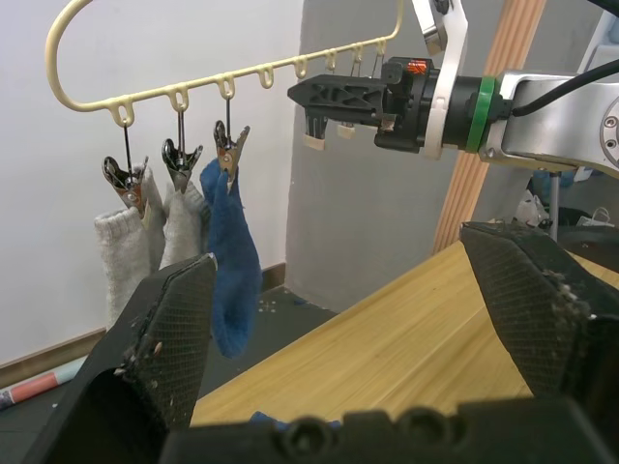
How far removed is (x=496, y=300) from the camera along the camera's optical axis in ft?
0.29

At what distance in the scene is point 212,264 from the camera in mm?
102

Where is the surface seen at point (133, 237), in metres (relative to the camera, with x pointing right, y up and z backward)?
(-0.122, -0.003, -0.260)

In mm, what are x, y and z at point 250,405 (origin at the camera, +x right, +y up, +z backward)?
(-51, -147, -323)

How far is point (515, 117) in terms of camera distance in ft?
0.74

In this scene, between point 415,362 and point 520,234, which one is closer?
point 520,234

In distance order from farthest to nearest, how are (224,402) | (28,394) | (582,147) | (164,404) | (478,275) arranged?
(28,394), (224,402), (582,147), (478,275), (164,404)

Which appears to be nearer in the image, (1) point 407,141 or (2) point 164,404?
(2) point 164,404

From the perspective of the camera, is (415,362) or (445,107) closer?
(445,107)

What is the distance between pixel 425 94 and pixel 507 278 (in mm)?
187

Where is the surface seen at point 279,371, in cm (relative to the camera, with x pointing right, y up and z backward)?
(-3.0, -13.0, -35.4)

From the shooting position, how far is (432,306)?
0.45 meters

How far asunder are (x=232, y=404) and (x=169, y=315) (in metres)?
0.28

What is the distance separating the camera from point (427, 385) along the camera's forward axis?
362 mm

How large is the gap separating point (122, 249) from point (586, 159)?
289 mm

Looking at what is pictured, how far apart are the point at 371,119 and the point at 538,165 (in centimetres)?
10.8

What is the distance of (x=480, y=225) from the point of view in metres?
0.10

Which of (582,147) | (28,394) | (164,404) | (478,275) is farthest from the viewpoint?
(28,394)

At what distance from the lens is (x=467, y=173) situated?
514 millimetres

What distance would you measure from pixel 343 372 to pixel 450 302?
179 millimetres

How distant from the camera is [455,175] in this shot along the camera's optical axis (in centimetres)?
53.5

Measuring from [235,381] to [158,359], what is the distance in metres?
0.30

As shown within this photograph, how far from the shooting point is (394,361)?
0.38 meters
